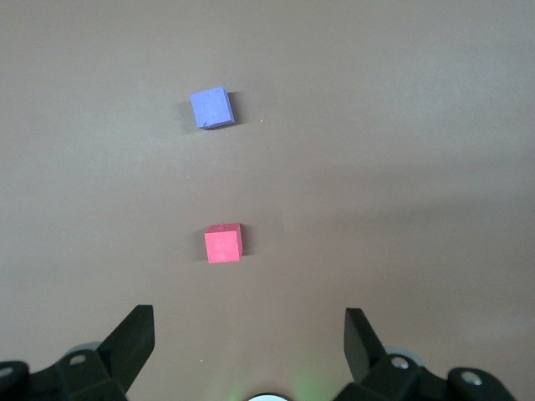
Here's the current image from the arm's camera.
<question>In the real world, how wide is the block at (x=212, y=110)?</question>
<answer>6.4 cm.</answer>
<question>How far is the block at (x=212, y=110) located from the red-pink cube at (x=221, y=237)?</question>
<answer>23.0 cm.</answer>
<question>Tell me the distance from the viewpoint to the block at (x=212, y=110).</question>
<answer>56.5 cm.</answer>
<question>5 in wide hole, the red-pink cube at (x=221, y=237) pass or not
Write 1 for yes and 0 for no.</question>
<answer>1</answer>
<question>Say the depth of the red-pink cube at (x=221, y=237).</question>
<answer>60.6 cm.</answer>
